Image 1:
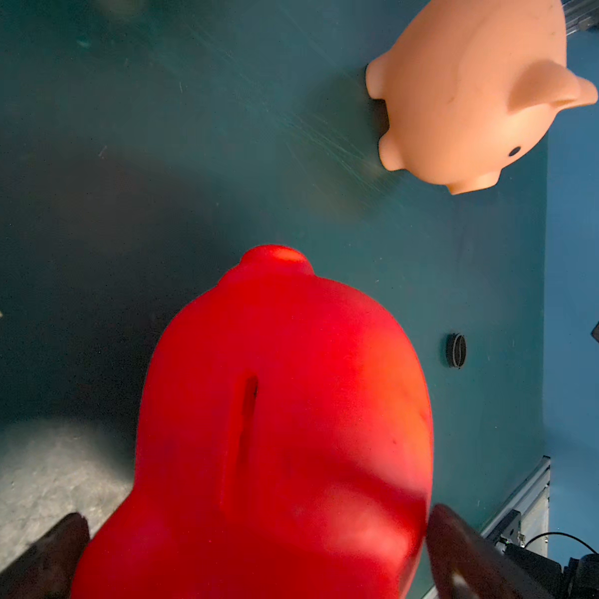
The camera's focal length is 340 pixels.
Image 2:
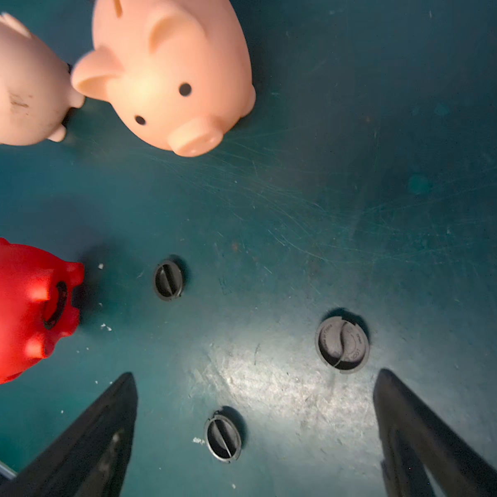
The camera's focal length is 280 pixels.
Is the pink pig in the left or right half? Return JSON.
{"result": "left"}
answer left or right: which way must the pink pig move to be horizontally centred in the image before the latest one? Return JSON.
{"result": "left"}
